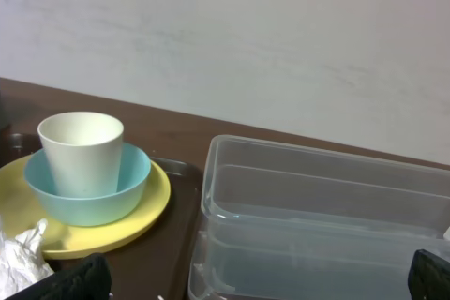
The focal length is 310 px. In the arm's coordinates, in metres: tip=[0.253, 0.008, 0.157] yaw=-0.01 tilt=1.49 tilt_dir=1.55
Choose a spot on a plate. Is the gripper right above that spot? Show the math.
Plate: at (5, 197)
Going straight down, the gripper lands: below the image
Error right in the image ~ -0.234 m
Error up in the image ~ 0.186 m
Image right, in the arm's axes = (cos(yaw), sin(yaw)) = (cos(-0.01), sin(-0.01)) = (1.000, -0.010)
Image up, in the arm's axes = (-sin(yaw), cos(yaw)) = (0.010, 1.000)
Move = error right * image right + error up * image up = -0.234 * (1.000, -0.010) + 0.186 * (0.010, 1.000) = (-0.232, 0.188) m
Goal = tip + move = (0.253, 0.008) + (-0.232, 0.188) = (0.021, 0.196) m
Length of the move = sqrt((-0.232)**2 + 0.188**2) = 0.299 m
Lined up (within 0.02 m)? 0.299 >= 0.02, so no
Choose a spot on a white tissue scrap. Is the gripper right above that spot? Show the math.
White tissue scrap: at (13, 267)
Going straight down, the gripper lands: below the image
Error right in the image ~ -0.157 m
Error up in the image ~ 0.089 m
Image right, in the arm's axes = (cos(yaw), sin(yaw)) = (cos(-0.01), sin(-0.01)) = (1.000, -0.010)
Image up, in the arm's axes = (-sin(yaw), cos(yaw)) = (0.010, 1.000)
Move = error right * image right + error up * image up = -0.157 * (1.000, -0.010) + 0.089 * (0.010, 1.000) = (-0.156, 0.091) m
Goal = tip + move = (0.253, 0.008) + (-0.156, 0.091) = (0.097, 0.099) m
Length of the move = sqrt((-0.156)**2 + 0.091**2) = 0.181 m
Lined up (within 0.02 m)? 0.181 >= 0.02, so no
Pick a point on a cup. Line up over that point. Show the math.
Cup: at (80, 134)
Going straight down, the gripper lands: below the image
Error right in the image ~ -0.171 m
Error up in the image ~ 0.225 m
Image right, in the arm's axes = (cos(yaw), sin(yaw)) = (cos(-0.01), sin(-0.01)) = (1.000, -0.010)
Image up, in the arm's axes = (-sin(yaw), cos(yaw)) = (0.010, 1.000)
Move = error right * image right + error up * image up = -0.171 * (1.000, -0.010) + 0.225 * (0.010, 1.000) = (-0.169, 0.227) m
Goal = tip + move = (0.253, 0.008) + (-0.169, 0.227) = (0.084, 0.235) m
Length of the move = sqrt((-0.169)**2 + 0.227**2) = 0.283 m
Lined up before the move (within 0.02 m)? 0.283 >= 0.02, so no
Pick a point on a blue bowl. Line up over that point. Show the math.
Blue bowl: at (94, 211)
Going straight down, the gripper lands: below the image
Error right in the image ~ -0.135 m
Error up in the image ~ 0.168 m
Image right, in the arm's axes = (cos(yaw), sin(yaw)) = (cos(-0.01), sin(-0.01)) = (1.000, -0.010)
Image up, in the arm's axes = (-sin(yaw), cos(yaw)) = (0.010, 1.000)
Move = error right * image right + error up * image up = -0.135 * (1.000, -0.010) + 0.168 * (0.010, 1.000) = (-0.133, 0.169) m
Goal = tip + move = (0.253, 0.008) + (-0.133, 0.169) = (0.120, 0.177) m
Length of the move = sqrt((-0.133)**2 + 0.169**2) = 0.215 m
Lined up before the move (within 0.02 m)? 0.215 >= 0.02, so no
